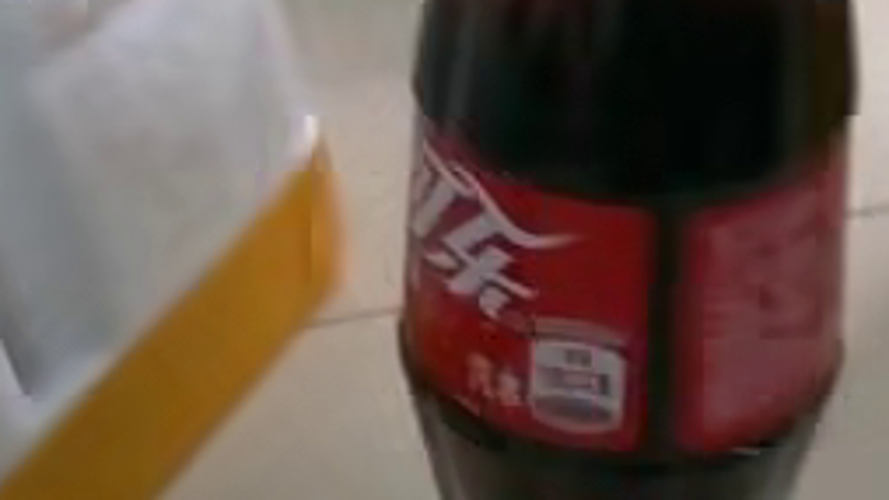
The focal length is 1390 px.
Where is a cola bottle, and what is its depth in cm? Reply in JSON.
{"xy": [635, 75], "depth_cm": 12.8}
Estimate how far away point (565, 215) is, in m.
0.14
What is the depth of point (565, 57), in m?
0.13
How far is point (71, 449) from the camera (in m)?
0.22
